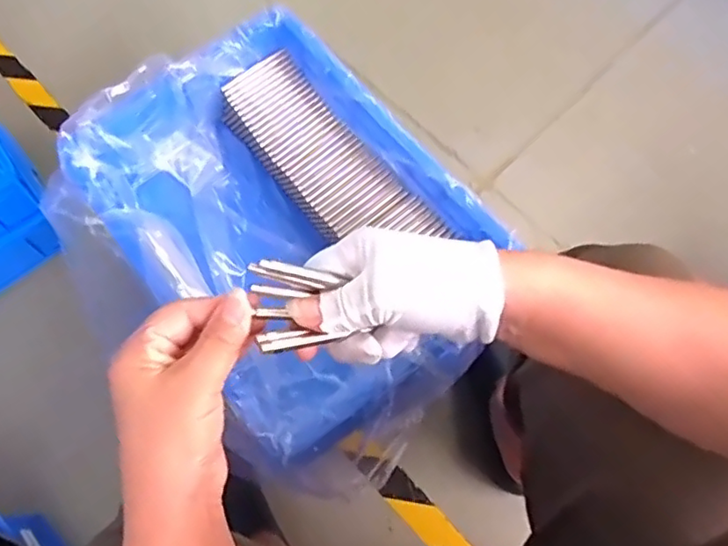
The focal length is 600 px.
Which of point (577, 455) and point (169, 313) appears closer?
point (169, 313)

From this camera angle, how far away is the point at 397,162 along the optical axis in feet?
2.108

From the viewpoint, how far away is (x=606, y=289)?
34.2 cm

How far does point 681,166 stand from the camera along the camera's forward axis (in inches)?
46.47

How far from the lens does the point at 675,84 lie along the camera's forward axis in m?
1.150

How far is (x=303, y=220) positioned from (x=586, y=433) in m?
0.406

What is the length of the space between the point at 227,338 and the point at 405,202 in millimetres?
368

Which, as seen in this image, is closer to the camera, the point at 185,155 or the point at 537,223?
the point at 185,155

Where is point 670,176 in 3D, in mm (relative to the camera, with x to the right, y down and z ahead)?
(571, -184, 1194)

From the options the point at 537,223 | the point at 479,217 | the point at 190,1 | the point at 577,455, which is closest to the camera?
the point at 577,455

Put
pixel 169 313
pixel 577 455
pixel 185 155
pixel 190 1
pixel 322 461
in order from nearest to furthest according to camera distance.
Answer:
1. pixel 169 313
2. pixel 577 455
3. pixel 185 155
4. pixel 322 461
5. pixel 190 1

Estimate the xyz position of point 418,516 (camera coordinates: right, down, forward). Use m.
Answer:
(0.067, 0.308, 0.790)

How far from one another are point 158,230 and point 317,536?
1.442 ft

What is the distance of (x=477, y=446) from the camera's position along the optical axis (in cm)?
82.4

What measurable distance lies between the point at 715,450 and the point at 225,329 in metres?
0.286

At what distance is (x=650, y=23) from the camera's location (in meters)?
1.187

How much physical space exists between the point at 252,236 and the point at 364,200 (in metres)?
0.138

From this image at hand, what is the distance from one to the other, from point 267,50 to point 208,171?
157 millimetres

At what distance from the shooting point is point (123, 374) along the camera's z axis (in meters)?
0.306

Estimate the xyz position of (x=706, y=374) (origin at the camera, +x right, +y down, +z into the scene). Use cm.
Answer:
(18.1, 5.4, 34.5)

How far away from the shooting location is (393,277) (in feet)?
1.074

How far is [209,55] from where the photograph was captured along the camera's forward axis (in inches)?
25.27

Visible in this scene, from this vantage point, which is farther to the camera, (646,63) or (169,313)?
(646,63)
